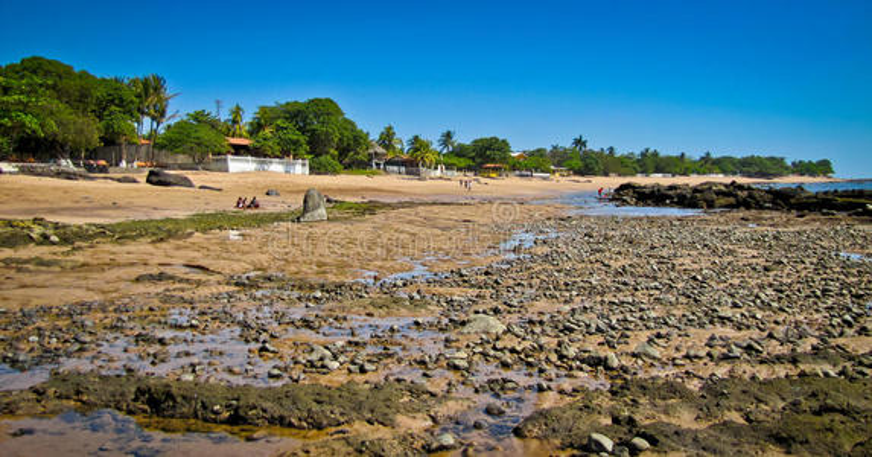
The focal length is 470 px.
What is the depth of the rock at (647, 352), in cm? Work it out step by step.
Opposite edges: (635, 347), (661, 357)
True size ≈ 35.4 cm
Apparent size = √((661 - 635)² + (357 - 347)²) = 28 px
Distance from the camera = focal length · true size / apparent size = 470 · 35.4 / 28 = 594.2 cm
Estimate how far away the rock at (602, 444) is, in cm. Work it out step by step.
Opposite edges: (587, 439), (614, 446)
True size ≈ 22.6 cm
Apparent size = √((614 - 587)² + (446 - 439)²) = 28 px
Distance from the camera = focal length · true size / apparent size = 470 · 22.6 / 28 = 379.4 cm
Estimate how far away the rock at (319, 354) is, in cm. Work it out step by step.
Opposite edges: (307, 356), (333, 356)
True size ≈ 31.1 cm
Apparent size = 333 - 307 = 26 px
Distance from the camera = focal length · true size / apparent size = 470 · 31.1 / 26 = 562.2 cm
